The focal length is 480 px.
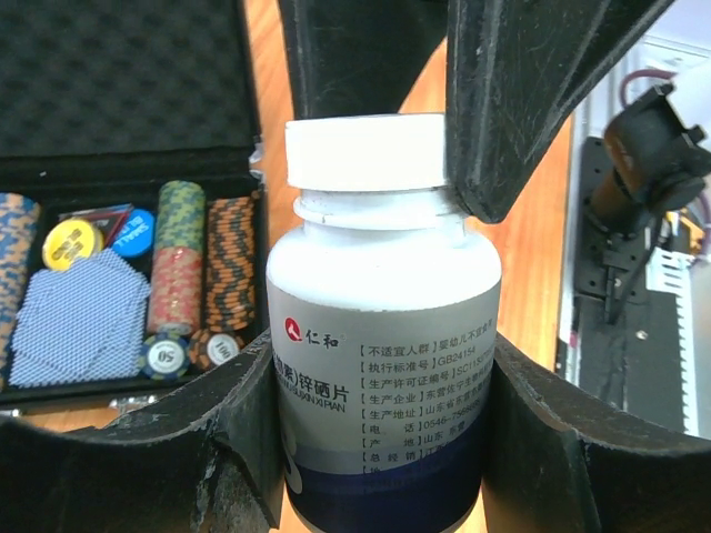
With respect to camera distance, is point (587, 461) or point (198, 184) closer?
point (587, 461)

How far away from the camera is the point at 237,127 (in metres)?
0.455

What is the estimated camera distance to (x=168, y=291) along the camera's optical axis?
39.9 centimetres

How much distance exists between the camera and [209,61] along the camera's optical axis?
420 mm

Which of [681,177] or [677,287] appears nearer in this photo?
[681,177]

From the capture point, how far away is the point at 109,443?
4.4cm

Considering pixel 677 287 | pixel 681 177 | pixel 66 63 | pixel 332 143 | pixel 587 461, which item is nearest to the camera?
pixel 587 461

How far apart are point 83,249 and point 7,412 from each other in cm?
14.0

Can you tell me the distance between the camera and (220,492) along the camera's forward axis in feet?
0.235

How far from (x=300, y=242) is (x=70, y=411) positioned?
388 millimetres

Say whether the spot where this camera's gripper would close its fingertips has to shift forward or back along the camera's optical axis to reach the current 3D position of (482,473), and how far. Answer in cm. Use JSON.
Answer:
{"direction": "back", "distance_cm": 3.3}

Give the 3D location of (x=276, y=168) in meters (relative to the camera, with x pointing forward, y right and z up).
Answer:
(0.509, -0.082, 0.102)

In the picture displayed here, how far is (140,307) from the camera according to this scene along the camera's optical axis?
1.353ft

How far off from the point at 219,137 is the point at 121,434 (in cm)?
43.2

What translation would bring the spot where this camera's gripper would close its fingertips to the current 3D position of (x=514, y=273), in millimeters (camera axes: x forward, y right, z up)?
(313, 147, 12)

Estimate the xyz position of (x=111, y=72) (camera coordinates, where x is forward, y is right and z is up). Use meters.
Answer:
(0.420, -0.205, 0.164)

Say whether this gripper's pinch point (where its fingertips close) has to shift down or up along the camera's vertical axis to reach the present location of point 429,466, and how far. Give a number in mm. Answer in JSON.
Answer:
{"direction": "down", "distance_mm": 22}

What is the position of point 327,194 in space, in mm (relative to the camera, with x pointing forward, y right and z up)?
(87, -5, 13)

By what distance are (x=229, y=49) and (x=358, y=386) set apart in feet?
1.313

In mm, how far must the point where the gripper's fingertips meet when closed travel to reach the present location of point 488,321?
58

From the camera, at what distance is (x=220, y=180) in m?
0.454

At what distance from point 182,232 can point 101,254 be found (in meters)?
0.075

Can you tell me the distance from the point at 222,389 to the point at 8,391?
0.379 metres

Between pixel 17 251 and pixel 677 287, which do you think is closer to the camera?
pixel 17 251

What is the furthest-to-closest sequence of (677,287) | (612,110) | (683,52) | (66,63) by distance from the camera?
(683,52) → (612,110) → (677,287) → (66,63)

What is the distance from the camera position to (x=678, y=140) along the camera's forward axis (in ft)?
1.166

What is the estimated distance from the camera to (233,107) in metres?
0.444
